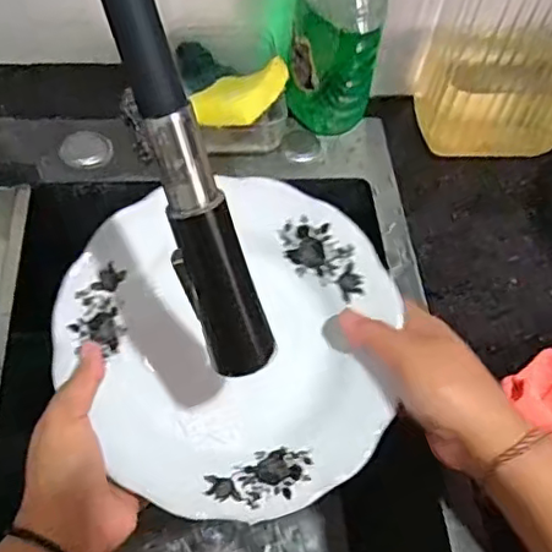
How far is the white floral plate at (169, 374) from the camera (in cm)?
43.6
